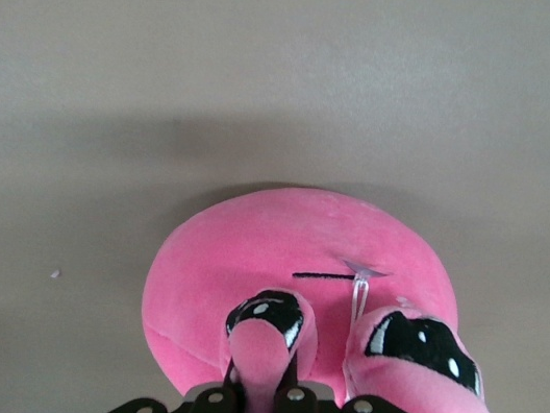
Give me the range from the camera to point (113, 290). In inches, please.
The camera is 12.7in from point (113, 290).

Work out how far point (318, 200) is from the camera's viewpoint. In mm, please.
It's about 238mm away.

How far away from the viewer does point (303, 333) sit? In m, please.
Its depth is about 0.157m.

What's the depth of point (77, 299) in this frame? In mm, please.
327mm or so.

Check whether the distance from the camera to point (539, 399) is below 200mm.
Nope.

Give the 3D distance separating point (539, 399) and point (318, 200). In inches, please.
Just about 11.1in.

